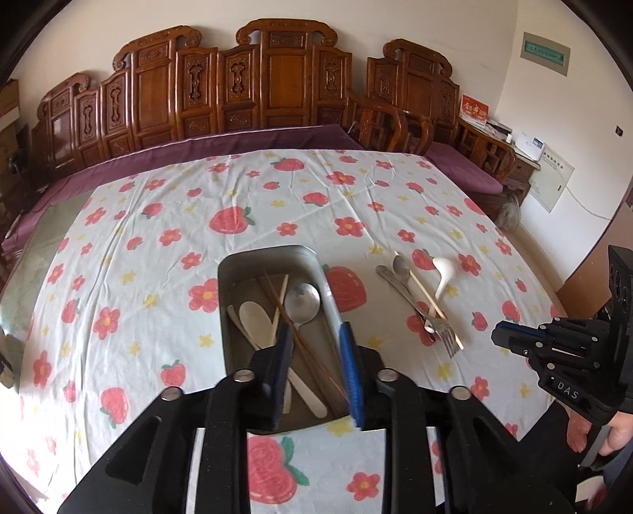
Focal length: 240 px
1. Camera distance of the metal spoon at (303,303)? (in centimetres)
approximately 29.1 centimetres
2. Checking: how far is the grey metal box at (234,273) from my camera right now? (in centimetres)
approximately 30.3 centimetres
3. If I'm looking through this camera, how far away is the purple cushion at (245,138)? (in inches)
approximately 37.6 inches
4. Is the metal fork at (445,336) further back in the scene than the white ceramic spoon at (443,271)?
nope
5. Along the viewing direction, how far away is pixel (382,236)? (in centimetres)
approximately 41.8 centimetres
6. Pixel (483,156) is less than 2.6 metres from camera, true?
yep
